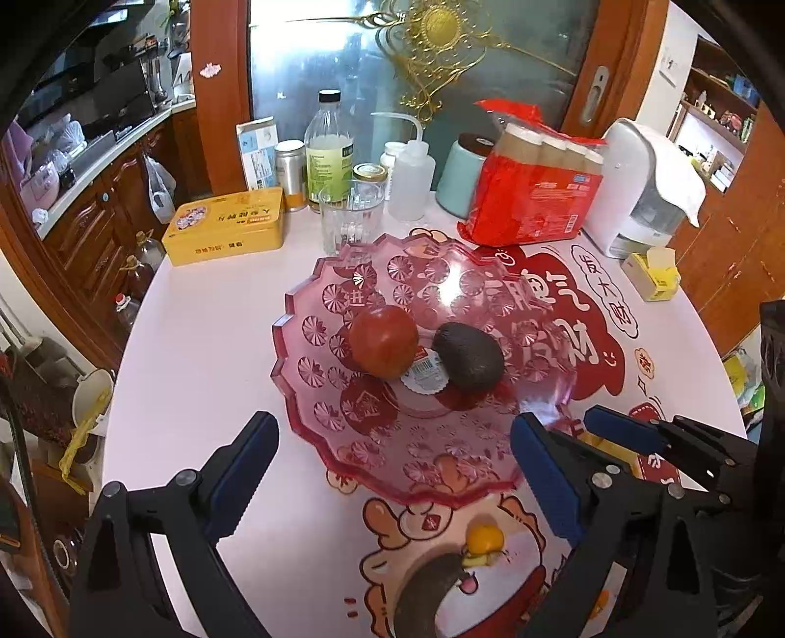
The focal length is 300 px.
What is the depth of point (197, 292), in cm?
33.5
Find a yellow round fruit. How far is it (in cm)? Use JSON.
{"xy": [484, 539], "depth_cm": 19.5}
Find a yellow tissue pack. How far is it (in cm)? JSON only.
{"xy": [644, 271], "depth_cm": 43.3}
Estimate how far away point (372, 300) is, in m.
0.324
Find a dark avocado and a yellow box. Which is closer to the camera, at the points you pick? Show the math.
Dark avocado: at (472, 357), depth ~ 26.4 cm
Yellow box: at (241, 222), depth ~ 35.0 cm
Compare the depths: 26.4 < 35.0
Closer to the camera: dark avocado
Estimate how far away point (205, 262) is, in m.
0.366
